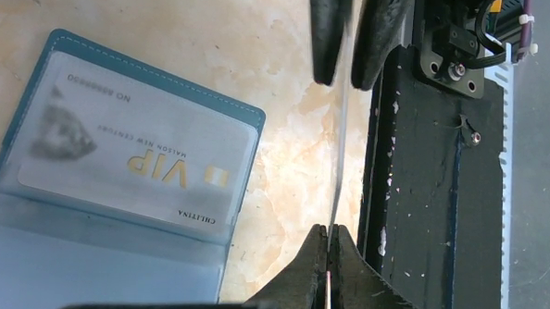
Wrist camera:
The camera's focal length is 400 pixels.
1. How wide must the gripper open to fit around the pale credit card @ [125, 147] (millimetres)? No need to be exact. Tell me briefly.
The pale credit card @ [125, 147]: about 58 mm.
